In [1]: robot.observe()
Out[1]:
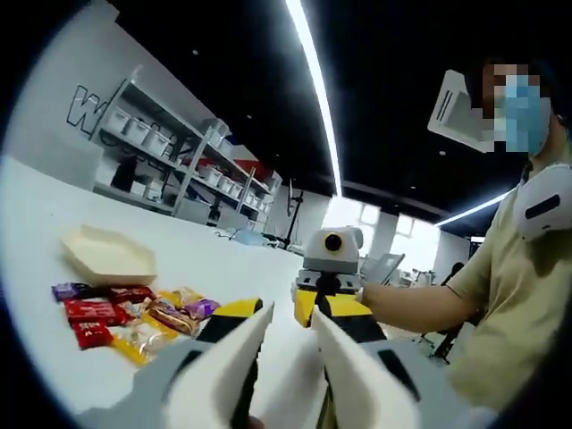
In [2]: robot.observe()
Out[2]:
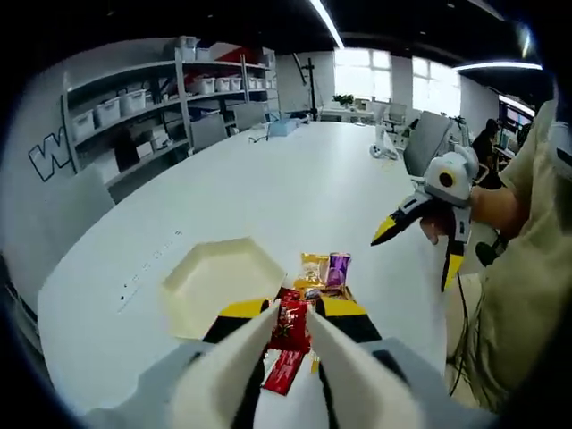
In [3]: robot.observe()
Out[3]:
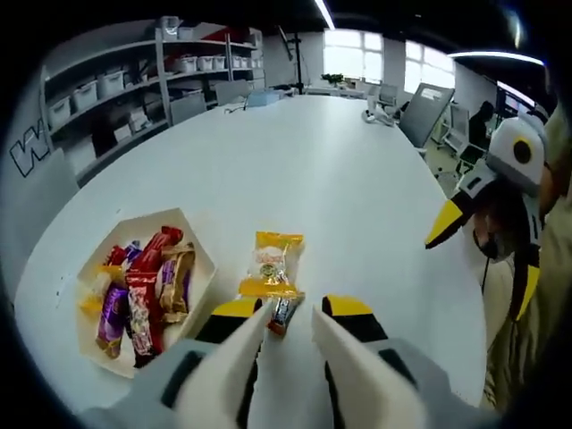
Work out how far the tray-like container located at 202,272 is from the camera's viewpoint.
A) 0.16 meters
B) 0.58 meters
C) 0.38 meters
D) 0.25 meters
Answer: A) 0.16 meters
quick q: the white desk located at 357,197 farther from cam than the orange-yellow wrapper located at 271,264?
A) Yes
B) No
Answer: A) Yes
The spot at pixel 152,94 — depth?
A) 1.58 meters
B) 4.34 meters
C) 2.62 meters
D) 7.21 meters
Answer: A) 1.58 meters
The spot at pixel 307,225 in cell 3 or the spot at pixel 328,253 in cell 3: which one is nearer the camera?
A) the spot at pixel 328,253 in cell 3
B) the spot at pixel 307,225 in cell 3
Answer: A) the spot at pixel 328,253 in cell 3
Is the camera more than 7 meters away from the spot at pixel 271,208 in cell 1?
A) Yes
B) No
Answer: B) No
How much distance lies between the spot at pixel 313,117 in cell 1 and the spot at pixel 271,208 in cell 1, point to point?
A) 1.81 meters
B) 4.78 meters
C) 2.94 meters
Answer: C) 2.94 meters
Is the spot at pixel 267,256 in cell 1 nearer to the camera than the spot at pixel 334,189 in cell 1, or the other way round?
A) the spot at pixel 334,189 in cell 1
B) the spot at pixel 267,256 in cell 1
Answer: B) the spot at pixel 267,256 in cell 1
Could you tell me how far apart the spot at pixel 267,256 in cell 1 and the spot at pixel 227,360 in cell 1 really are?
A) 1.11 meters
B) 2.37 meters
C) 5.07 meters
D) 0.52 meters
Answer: A) 1.11 meters
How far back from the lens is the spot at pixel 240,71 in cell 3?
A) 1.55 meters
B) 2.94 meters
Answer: B) 2.94 meters
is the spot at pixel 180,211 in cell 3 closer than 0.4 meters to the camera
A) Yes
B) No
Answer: A) Yes
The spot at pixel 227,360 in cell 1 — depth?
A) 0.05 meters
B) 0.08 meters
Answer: A) 0.05 meters
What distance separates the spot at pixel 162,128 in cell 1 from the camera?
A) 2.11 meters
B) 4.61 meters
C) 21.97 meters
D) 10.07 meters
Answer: A) 2.11 meters
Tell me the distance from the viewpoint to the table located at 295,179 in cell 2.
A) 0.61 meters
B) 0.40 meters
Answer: A) 0.61 meters
